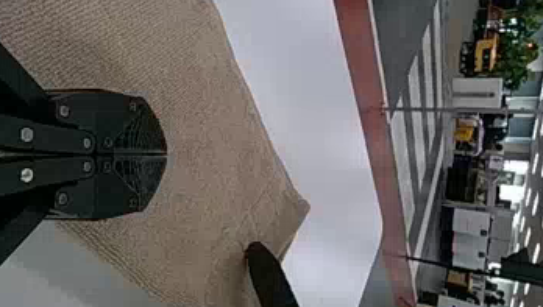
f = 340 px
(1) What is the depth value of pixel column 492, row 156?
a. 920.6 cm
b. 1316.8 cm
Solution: a
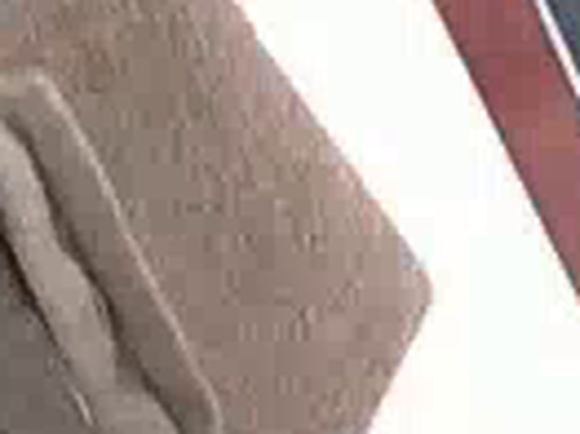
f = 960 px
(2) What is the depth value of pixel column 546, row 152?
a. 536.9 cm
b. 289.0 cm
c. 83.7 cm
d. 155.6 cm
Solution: b
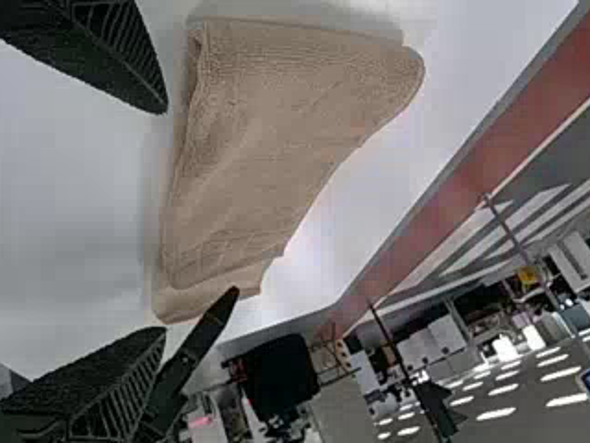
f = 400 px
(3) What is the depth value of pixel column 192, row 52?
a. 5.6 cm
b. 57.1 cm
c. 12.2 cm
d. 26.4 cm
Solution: d
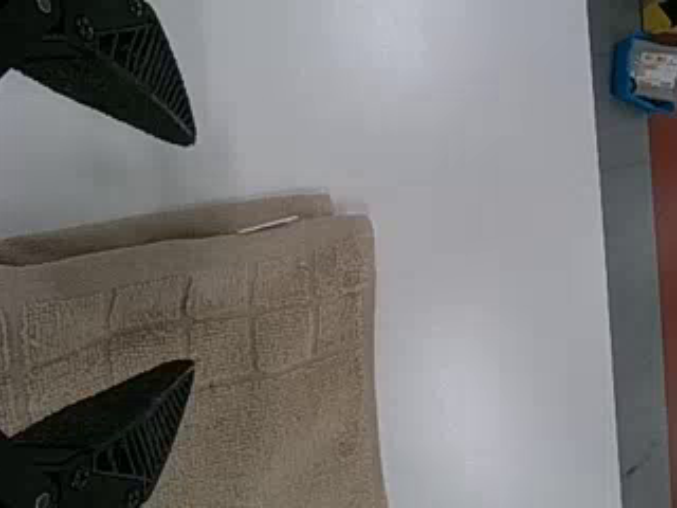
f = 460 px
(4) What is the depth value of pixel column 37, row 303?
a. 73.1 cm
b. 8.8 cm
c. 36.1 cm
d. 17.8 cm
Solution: d
